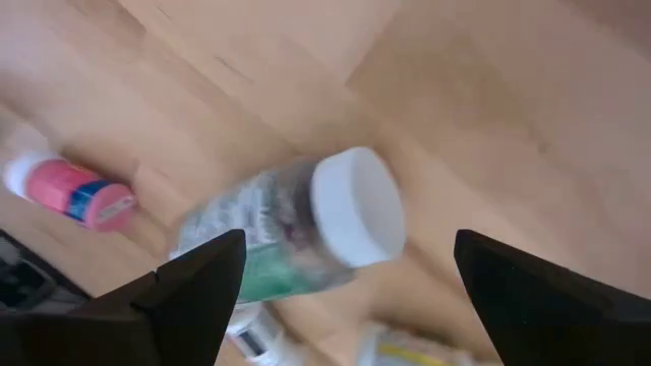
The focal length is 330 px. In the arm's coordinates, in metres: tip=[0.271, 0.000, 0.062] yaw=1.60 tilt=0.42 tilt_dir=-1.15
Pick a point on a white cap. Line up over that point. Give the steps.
White cap: at (356, 196)
Spot straight below the gripper: (370, 209)
Error right in the picture ≈ -0.005 m
Error up in the picture ≈ 0.005 m
Picture right, in the arm's axes = (cos(yaw), sin(yaw)) = (cos(1.60), sin(1.60)) = (-0.029, 1.000)
Picture up, in the arm's axes = (-sin(yaw), cos(yaw)) = (-1.000, -0.029)
Move = error right · picture right + error up · picture up = -0.005 · (-0.029, 1.000) + 0.005 · (-1.000, -0.029) = (-0.005, -0.005) m
Goal = tip + move = (0.271, 0.000) + (-0.005, -0.005) = (0.266, -0.005) m
Distance to move = √((-0.005)² + (-0.005)²) = 0.007 m
Already lined up (within 0.02 m)? 0.007 < 0.02, so yes
